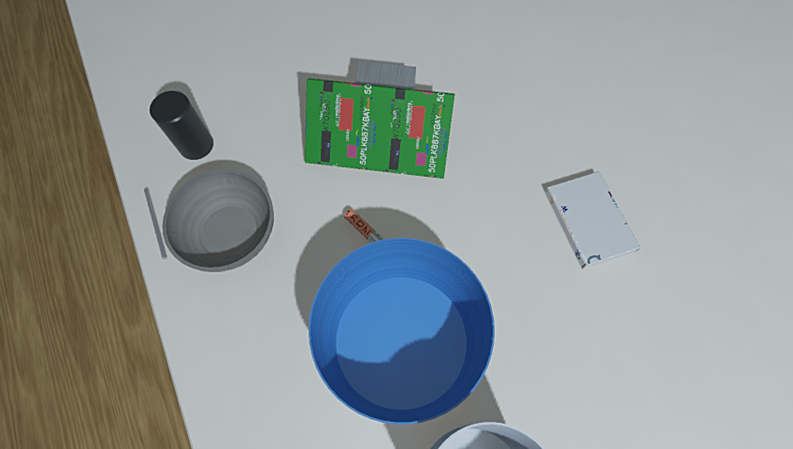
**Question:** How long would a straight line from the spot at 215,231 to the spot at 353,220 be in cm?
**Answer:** 11.9

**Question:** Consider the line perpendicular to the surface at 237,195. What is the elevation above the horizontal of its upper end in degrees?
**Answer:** 46

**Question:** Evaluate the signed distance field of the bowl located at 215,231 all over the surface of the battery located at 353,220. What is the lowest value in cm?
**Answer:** 5.9

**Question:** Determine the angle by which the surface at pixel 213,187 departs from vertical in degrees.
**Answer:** 29

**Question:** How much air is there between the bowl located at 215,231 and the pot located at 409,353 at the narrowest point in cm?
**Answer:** 7.0

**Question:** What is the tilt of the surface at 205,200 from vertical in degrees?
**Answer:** 41

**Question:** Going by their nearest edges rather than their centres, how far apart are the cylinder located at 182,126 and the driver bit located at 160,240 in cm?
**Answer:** 4.2

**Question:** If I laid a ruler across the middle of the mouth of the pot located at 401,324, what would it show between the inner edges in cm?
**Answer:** 12.3

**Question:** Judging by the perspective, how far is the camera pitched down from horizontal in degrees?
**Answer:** 68

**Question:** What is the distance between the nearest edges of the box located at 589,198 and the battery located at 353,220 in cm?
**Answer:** 14.8

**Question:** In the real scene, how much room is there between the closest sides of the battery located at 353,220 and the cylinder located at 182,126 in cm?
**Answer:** 14.3

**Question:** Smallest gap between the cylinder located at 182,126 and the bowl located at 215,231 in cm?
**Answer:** 3.6

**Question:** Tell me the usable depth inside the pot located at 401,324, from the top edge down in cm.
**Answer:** 6.3

